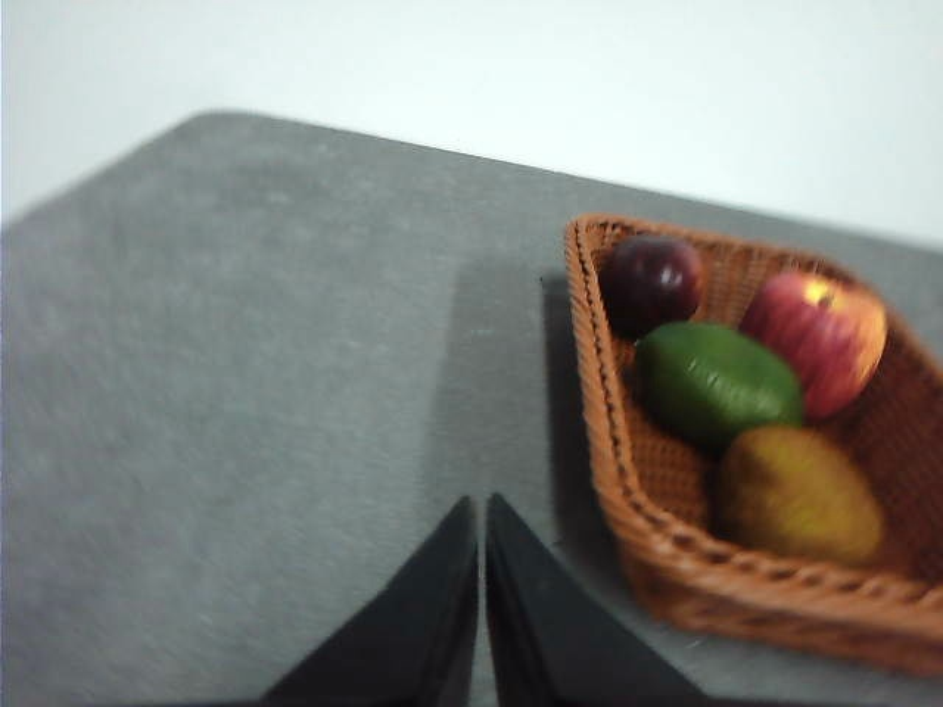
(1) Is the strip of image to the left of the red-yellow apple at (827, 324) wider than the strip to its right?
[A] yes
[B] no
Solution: A
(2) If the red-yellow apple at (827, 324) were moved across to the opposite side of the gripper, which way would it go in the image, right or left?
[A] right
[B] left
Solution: B
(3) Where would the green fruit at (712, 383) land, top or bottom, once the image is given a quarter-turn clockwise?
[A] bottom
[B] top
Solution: A
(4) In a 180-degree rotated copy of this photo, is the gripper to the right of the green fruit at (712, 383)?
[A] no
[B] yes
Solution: B
